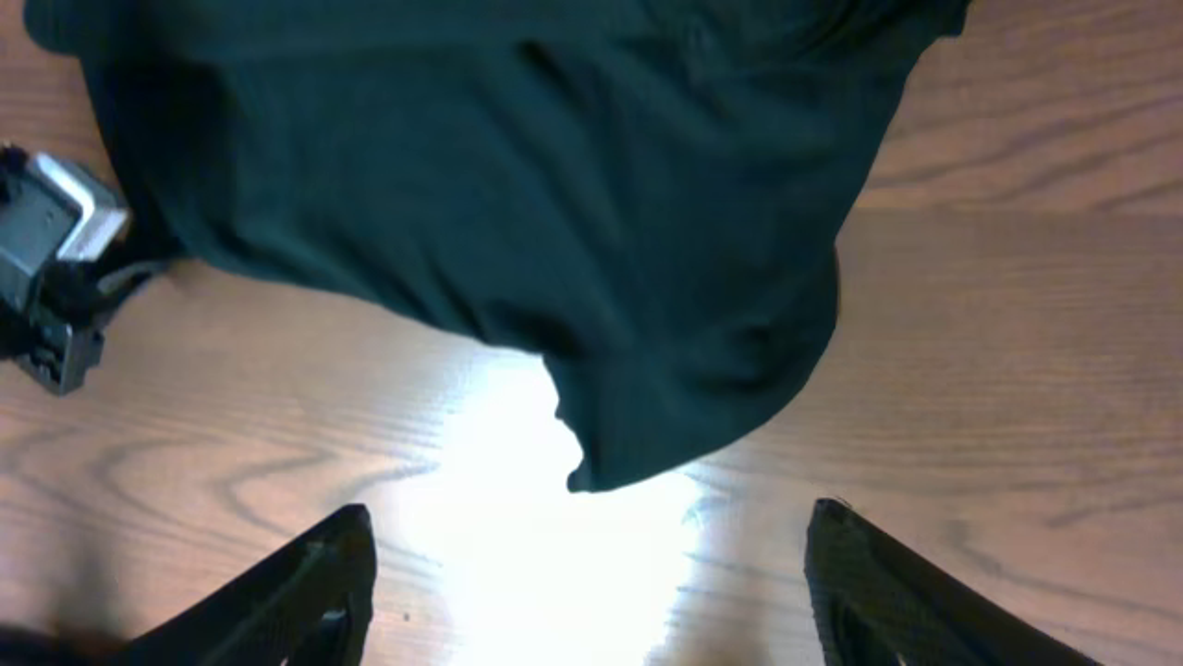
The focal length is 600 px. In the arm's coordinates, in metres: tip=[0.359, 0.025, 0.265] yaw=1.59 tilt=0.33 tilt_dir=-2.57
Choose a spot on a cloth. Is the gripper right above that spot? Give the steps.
Cloth: pixel (557, 172)
Where the gripper would land: (668, 320)
Error right in the image ≈ -0.068 m
Error up in the image ≈ 0.087 m
Image right, in the arm's axes = (cos(yaw), sin(yaw)) = (cos(1.59), sin(1.59)) = (-0.019, 1.000)
Image up, in the arm's axes = (-sin(yaw), cos(yaw)) = (-1.000, -0.019)
Move = error right × image right + error up × image up = -0.068 × (-0.019, 1.000) + 0.087 × (-1.000, -0.019) = (-0.086, -0.070) m
New position = tip + move = (0.359, 0.025) + (-0.086, -0.070) = (0.273, -0.045) m
Length of the move = √((-0.086)² + (-0.070)²) = 0.111 m
Lined up (within 0.02 m)? 0.111 ≥ 0.02, so no
